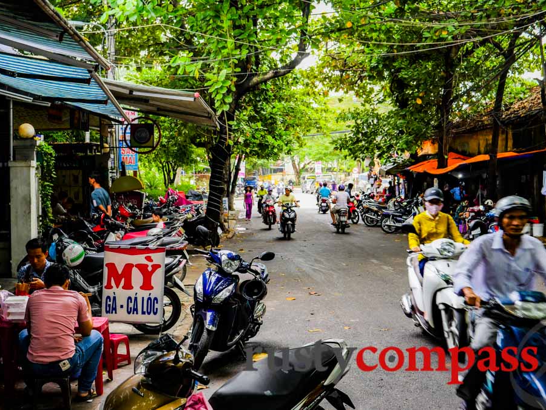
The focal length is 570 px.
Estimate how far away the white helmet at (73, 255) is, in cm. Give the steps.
Edge pixels: (73, 243), (73, 267)
True size ≈ 26.3 cm
Size in pixels = 267 − 243 = 24 px
Distance from the camera = focal length × true size ÷ size in pixels = 570 × 26.3 ÷ 24 = 624.6 cm
